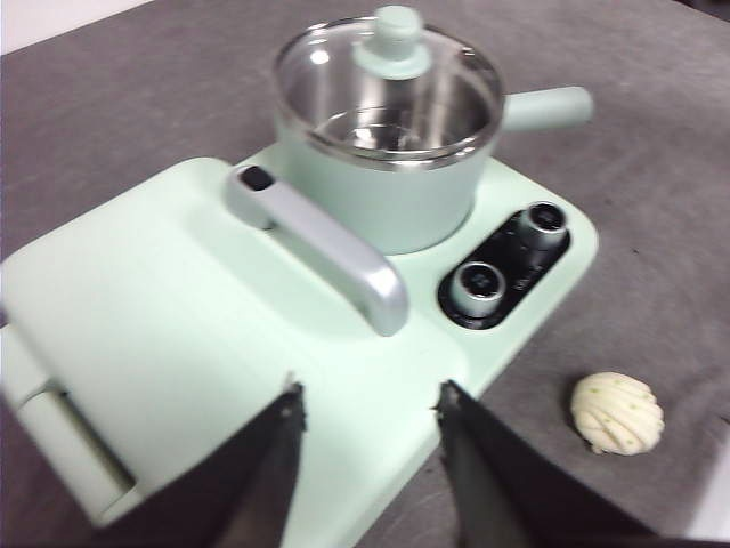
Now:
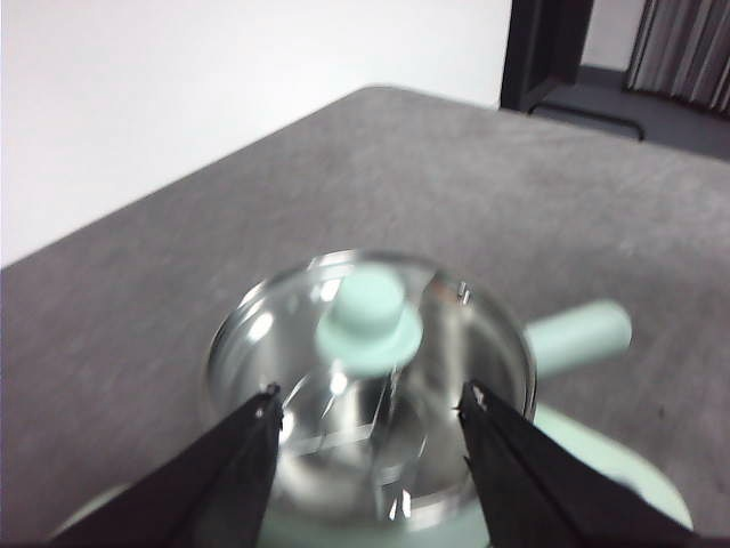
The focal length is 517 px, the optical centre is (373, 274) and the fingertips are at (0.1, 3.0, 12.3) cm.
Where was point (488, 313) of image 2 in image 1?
[483, 76]
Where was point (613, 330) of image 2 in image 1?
[576, 109]
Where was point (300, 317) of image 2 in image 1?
[346, 56]
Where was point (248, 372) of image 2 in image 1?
[306, 86]
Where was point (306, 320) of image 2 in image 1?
[349, 58]
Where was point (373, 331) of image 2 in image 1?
[395, 51]
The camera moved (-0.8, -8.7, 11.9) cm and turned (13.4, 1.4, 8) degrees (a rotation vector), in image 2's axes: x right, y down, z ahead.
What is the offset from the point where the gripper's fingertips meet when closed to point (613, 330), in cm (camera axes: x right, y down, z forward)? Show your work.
In image 1: (576, 109)
Lens distortion: small
With the camera's turn undone = (576, 109) rotated by (-13.4, -1.4, -8) degrees = (537, 212)
Disparity in y = 212 - 330 = -118 px
Pixels from centre = 212 - 274 = -62 px
Depth = (focal length * move down - pixels from centre * move ahead) / disparity = (517 * (-8.7) - (-62) * 11.9) / (-118) = (-4497.9 - (-737.8)) / (-118) = -3760.1 / (-118) = 31.9 cm
Right of the camera = (x - centre x) * depth / focal length = (613 - 373) * 31.9 / 517 = 14.8 cm
Down from the camera = (y - centre y) * depth / focal length = (330 - 274) * 31.9 / 517 = 3.5 cm
From the fingertips = (right, down, depth) - fingertips = (14.8, 3.5, 31.9) - (0.1, 3.0, 12.3) = (14.7, 0.5, 19.6) cm
If I closed now, would that point be between the fingertips? no
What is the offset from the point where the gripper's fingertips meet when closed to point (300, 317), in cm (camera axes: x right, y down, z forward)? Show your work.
In image 1: (346, 56)
Lens distortion: small
With the camera's turn undone = (346, 56) rotated by (-13.4, -1.4, -8) degrees = (315, 193)
Disparity in y = 193 - 317 = -124 px
Pixels from centre = 193 - 274 = -81 px
Depth = (focal length * move down - pixels from centre * move ahead) / disparity = (517 * (-8.7) - (-81) * 11.9) / (-124) = (-4497.9 - (-963.9)) / (-124) = -3534 / (-124) = 28.5 cm
Right of the camera = (x - centre x) * depth / focal length = (300 - 373) * 28.5 / 517 = -4.0 cm
Down from the camera = (y - centre y) * depth / focal length = (317 - 274) * 28.5 / 517 = 2.4 cm
From the fingertips = (right, down, depth) - fingertips = (-4.0, 2.4, 28.5) - (0.1, 3.0, 12.3) = (-4.1, -0.6, 16.2) cm
If I closed now, would that point be between the fingertips? no
